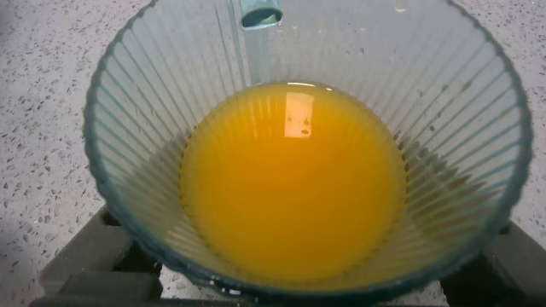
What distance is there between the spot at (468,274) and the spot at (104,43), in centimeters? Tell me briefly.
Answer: Taking depth into account, the spot at (468,274) and the spot at (104,43) are 26.6 centimeters apart.
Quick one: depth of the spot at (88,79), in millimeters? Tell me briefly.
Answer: The distance between the lens and the spot at (88,79) is 201 millimeters.
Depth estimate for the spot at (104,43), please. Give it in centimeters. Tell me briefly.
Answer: The camera sees the spot at (104,43) at a depth of 21.9 centimeters.
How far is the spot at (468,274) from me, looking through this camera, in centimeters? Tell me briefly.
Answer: The distance from the camera to the spot at (468,274) is 7.5 centimeters.
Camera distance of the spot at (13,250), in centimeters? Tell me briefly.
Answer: The spot at (13,250) has a depth from the camera of 14.4 centimeters.
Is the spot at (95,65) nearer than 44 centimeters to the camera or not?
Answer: yep
